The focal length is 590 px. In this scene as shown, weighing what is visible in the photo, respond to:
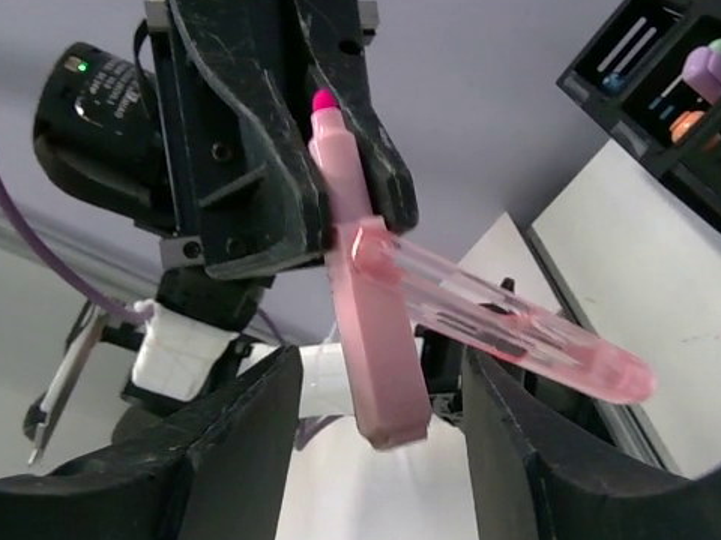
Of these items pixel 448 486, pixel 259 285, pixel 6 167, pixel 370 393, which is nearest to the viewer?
pixel 370 393

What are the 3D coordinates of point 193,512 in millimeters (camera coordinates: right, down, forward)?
(-22, 32, 77)

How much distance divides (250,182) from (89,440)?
2914 millimetres

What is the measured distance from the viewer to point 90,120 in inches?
10.08

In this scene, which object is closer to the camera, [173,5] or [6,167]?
[173,5]

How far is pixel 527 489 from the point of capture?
0.069 meters

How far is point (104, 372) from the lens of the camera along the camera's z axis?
2713 millimetres

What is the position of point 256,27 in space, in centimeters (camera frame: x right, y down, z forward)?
(-3.2, -7.5, 18.7)

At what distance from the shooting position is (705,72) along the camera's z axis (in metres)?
0.329

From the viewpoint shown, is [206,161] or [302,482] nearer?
[206,161]

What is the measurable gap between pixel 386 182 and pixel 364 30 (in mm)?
93

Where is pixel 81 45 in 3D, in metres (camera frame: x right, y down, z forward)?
(-0.122, -0.098, 0.268)

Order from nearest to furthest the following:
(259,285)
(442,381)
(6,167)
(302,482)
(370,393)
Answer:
(370,393)
(259,285)
(442,381)
(6,167)
(302,482)

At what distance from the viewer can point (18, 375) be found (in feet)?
8.520

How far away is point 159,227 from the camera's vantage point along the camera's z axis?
299 millimetres

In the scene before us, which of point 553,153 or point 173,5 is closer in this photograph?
point 173,5

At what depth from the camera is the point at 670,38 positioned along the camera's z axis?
383 millimetres

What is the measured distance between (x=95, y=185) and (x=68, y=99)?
0.123 ft

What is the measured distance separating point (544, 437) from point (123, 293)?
67.0cm

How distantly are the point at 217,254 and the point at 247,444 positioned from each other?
9.2cm

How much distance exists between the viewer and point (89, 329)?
0.823 m

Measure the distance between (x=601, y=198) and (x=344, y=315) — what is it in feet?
1.684

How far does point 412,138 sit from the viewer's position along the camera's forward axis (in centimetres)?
64.4
